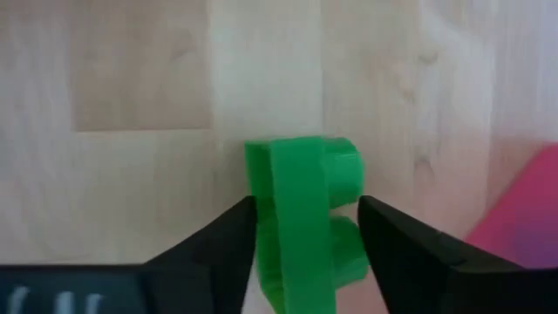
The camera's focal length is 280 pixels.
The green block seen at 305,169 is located 1.2 in from the end effector's fingertips.
